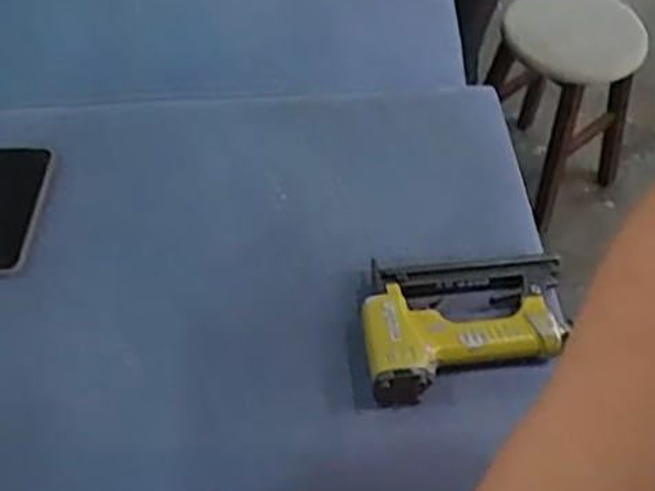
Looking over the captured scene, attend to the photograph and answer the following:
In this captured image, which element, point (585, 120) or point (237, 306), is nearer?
point (237, 306)

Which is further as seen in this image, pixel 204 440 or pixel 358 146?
pixel 358 146

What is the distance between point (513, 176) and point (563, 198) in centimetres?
105.2

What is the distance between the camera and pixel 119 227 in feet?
2.77

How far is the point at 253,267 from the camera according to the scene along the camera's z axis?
31.92 inches

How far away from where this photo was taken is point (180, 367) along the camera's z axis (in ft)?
2.43

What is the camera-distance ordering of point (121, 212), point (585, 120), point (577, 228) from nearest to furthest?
point (121, 212) → point (585, 120) → point (577, 228)

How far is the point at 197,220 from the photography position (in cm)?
83.1

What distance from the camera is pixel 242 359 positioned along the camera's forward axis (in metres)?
0.75

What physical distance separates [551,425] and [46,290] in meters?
0.57

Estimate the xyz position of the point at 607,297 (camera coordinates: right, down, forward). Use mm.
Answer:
(136, 25, 386)

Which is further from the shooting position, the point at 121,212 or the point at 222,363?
the point at 121,212

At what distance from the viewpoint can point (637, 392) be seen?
0.35 meters

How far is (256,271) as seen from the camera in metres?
0.81

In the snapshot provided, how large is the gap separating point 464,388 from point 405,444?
0.266ft

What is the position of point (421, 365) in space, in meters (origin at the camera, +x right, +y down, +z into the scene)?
(0.082, 0.104, 0.687)

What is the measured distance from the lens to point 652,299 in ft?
1.23

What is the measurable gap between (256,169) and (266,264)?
12.1 cm

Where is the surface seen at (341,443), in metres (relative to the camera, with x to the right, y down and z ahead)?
(0.012, 0.169, 0.679)

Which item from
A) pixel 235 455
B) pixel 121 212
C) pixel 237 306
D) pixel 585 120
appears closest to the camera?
pixel 235 455

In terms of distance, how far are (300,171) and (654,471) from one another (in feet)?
1.95

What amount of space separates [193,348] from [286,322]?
9.3cm

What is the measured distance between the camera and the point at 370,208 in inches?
33.49
